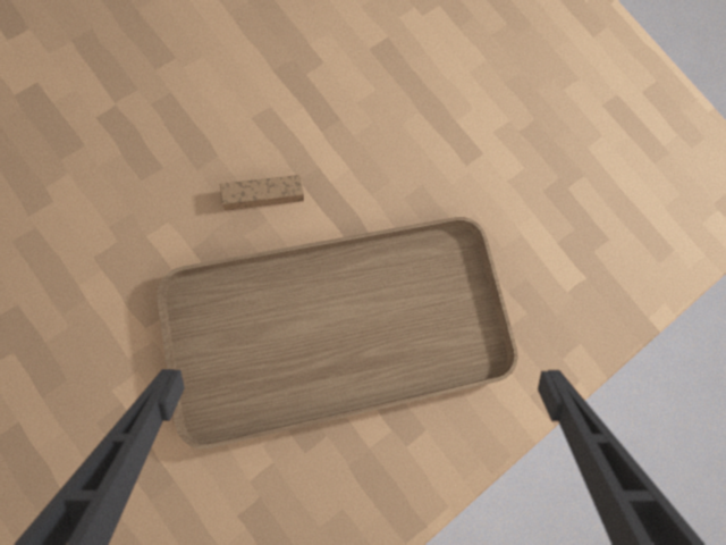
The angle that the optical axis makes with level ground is 76°.
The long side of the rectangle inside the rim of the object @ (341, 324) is 23.1 cm.
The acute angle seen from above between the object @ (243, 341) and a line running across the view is 12°.
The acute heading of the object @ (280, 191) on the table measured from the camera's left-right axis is 9°.
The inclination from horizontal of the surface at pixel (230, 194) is 0°.
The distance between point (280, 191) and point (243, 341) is 11.0 cm.
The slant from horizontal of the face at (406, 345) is 0°.
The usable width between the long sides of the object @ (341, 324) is 11.7 cm.
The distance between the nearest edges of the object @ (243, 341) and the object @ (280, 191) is 3.7 cm.
